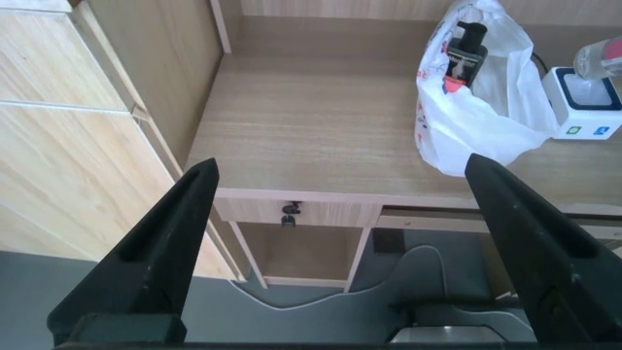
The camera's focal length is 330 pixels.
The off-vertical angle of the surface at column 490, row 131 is 7 deg.
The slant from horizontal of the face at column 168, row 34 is 88 deg.
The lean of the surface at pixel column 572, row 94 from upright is 83 deg.
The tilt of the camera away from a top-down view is 35 deg.
